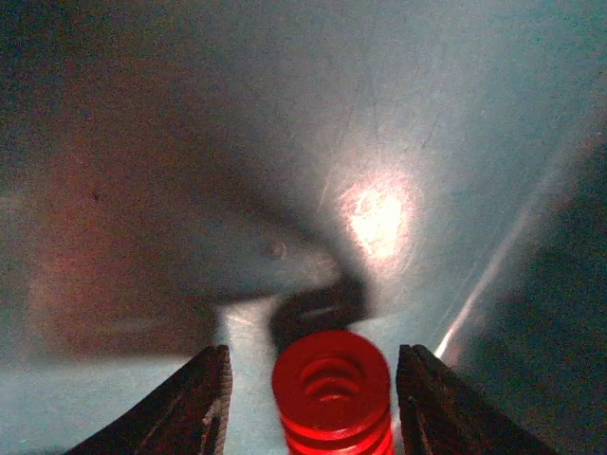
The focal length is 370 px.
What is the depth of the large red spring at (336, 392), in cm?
8.9
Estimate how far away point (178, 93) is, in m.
0.071
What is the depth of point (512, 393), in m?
0.102
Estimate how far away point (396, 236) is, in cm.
9.6
